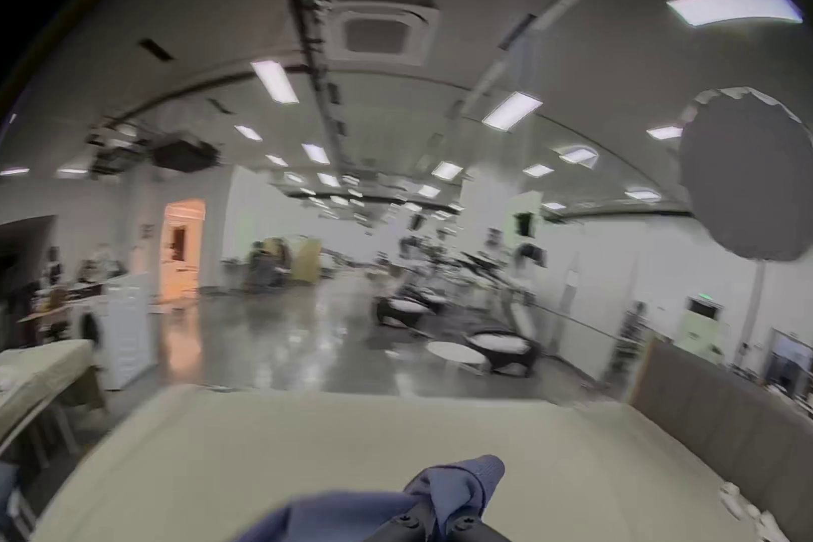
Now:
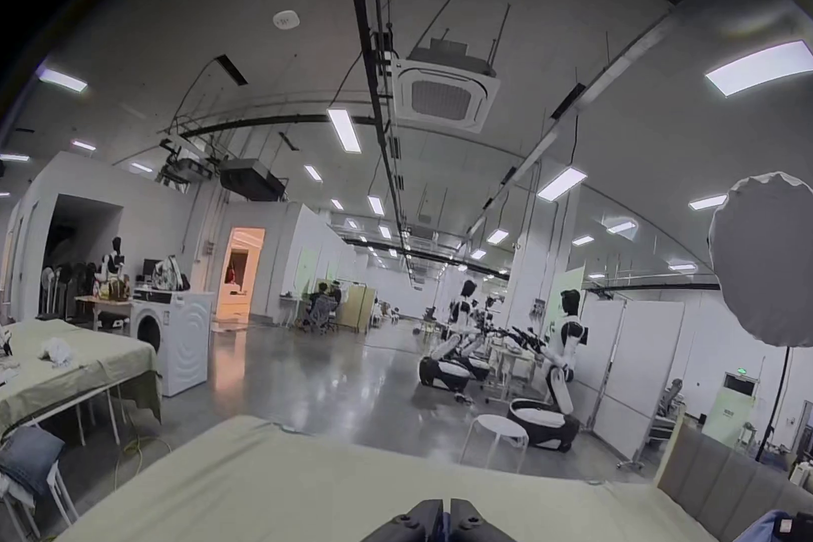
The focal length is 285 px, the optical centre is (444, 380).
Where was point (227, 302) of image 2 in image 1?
[173, 281]
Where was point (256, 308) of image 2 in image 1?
[203, 281]
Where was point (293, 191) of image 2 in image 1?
[229, 155]
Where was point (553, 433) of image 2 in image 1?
[515, 359]
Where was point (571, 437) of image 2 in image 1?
[533, 361]
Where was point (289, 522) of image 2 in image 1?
[214, 486]
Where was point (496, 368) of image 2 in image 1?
[453, 301]
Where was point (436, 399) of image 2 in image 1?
[392, 338]
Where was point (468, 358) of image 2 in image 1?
[422, 293]
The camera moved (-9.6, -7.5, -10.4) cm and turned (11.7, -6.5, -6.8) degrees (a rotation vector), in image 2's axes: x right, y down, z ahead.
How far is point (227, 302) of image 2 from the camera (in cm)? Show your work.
Same point in image 1: (173, 281)
Lens distortion: too large to triangulate
Estimated depth ≈ 607.5 cm
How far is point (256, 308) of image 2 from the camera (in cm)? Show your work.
Same point in image 1: (203, 281)
Lens distortion: too large to triangulate
Estimated depth ≈ 603.0 cm
